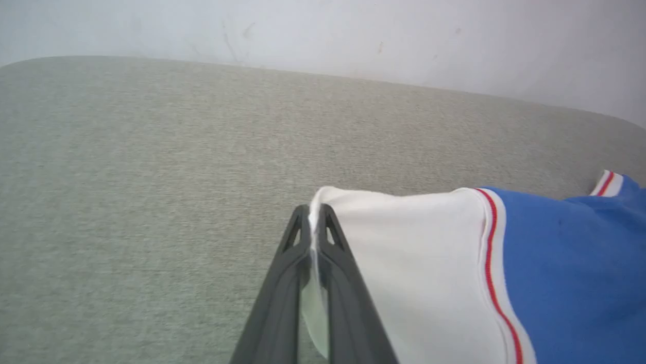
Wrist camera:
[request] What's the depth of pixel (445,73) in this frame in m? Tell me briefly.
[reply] 0.486 meters.
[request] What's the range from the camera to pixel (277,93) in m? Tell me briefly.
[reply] Its depth is about 0.298 meters.
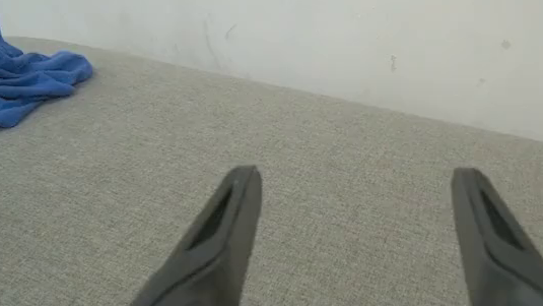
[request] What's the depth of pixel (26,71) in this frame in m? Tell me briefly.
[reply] 0.477 meters.
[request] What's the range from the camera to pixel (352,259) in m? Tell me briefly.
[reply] Its depth is about 0.295 meters.
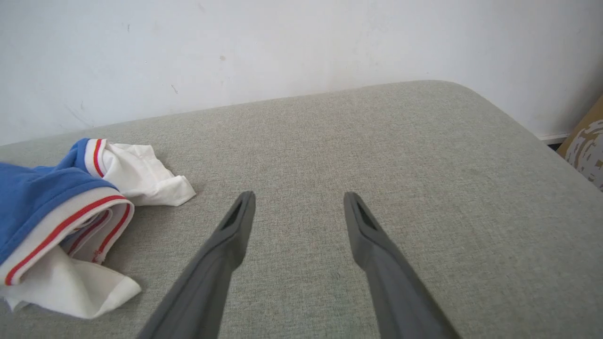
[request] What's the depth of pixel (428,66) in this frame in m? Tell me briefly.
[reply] 0.492 meters.
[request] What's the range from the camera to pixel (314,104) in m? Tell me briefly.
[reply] Its depth is about 0.366 meters.
